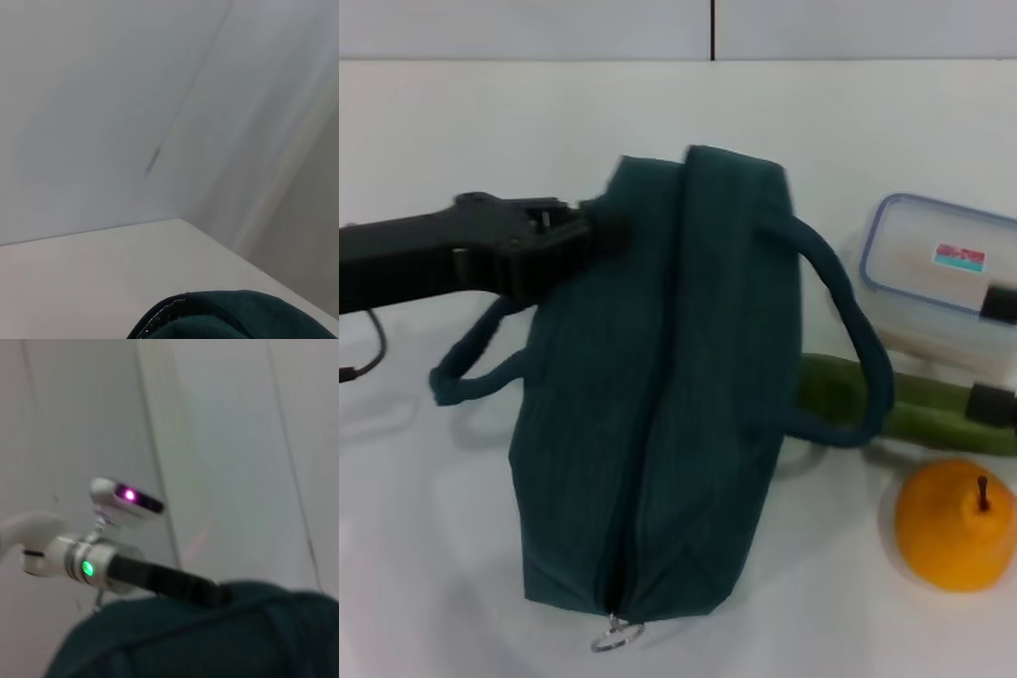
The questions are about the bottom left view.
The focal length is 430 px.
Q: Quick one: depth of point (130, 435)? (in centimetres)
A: 148.7 centimetres
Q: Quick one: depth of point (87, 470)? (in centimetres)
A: 146.5 centimetres
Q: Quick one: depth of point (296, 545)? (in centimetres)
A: 80.0 centimetres
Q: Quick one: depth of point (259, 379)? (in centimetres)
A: 80.8 centimetres
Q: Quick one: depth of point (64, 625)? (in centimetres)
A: 149.0 centimetres
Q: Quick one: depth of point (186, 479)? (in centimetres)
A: 131.5 centimetres
